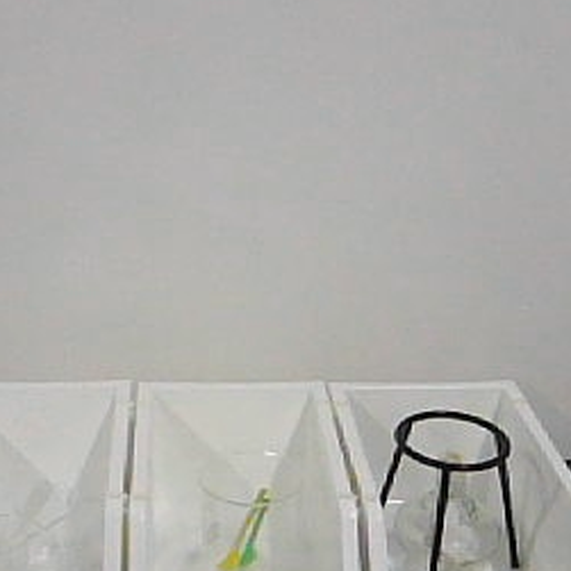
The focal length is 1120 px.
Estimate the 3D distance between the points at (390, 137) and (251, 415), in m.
0.250
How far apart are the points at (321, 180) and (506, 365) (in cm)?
23.5
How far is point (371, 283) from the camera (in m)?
0.947
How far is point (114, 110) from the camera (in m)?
0.890
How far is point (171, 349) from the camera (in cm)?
97.3
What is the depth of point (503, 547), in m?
0.878
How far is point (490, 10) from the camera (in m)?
0.863
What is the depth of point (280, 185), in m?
0.914
